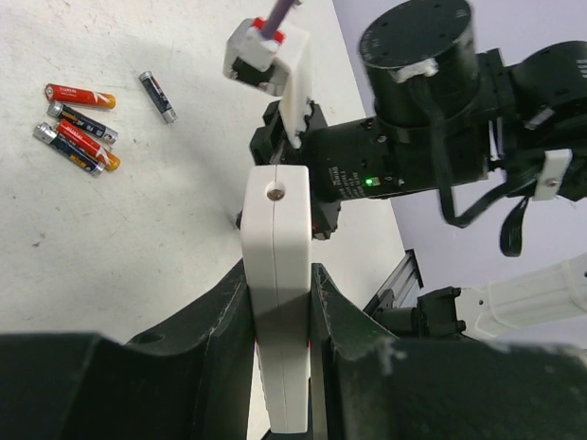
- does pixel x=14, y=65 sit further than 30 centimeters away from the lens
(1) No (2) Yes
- (1)
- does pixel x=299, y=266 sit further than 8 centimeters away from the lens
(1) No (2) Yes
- (2)
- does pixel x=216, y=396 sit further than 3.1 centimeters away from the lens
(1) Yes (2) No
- (1)
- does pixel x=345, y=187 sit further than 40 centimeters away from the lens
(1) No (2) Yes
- (1)
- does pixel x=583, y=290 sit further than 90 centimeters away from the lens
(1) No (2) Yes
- (1)
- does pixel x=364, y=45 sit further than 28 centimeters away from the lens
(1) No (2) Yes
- (1)
